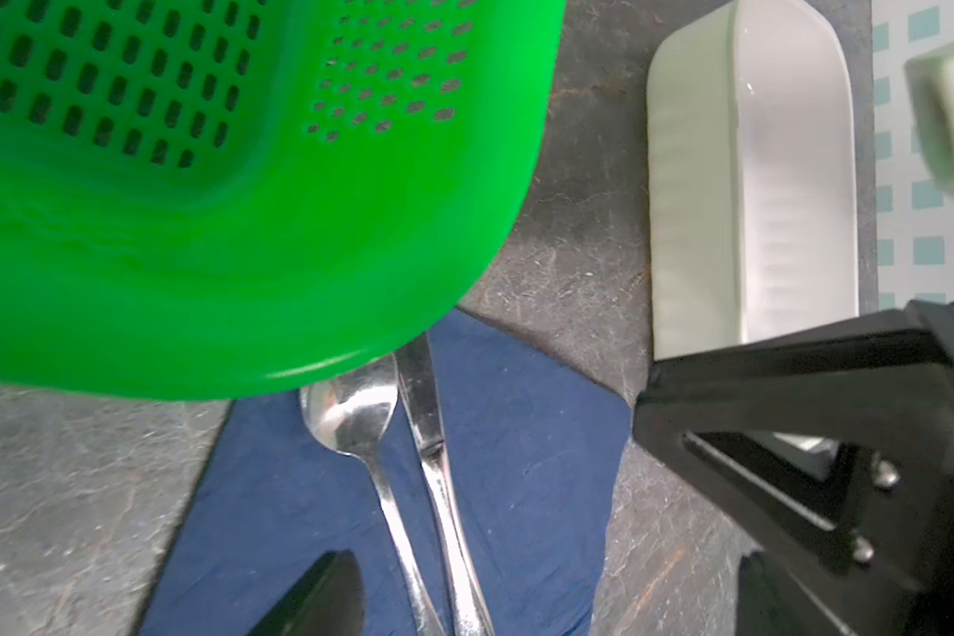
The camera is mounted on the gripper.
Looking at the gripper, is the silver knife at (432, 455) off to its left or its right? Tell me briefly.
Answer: Looks like left.
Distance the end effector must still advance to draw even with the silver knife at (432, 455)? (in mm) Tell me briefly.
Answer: Close to 103 mm.
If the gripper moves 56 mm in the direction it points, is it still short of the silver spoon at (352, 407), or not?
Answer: yep
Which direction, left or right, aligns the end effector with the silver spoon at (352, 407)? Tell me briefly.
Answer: Left.
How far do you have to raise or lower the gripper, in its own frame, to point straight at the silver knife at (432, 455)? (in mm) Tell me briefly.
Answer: Go 70 mm down.
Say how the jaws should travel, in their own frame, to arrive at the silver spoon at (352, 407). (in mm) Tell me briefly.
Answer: You'd move 68 mm left, 39 mm down and 94 mm forward.
